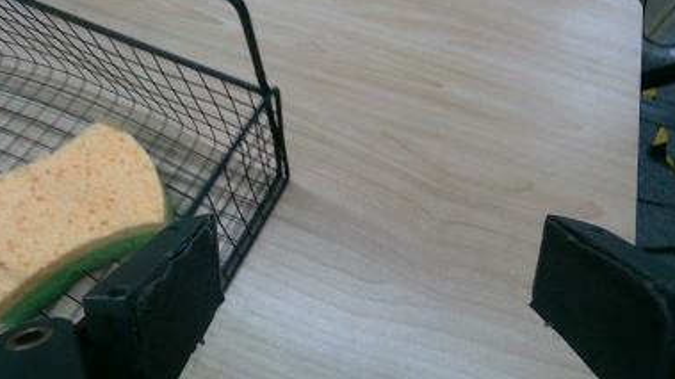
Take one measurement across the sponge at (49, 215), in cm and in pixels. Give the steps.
Actual size ~ 6.5 cm
Edge pixels: (26, 166), (79, 278)
Size in the image = sqrt((79 - 26)**2 + (278 - 166)**2) = 124 px
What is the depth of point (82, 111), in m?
0.249
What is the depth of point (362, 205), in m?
0.227
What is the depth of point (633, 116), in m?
0.270
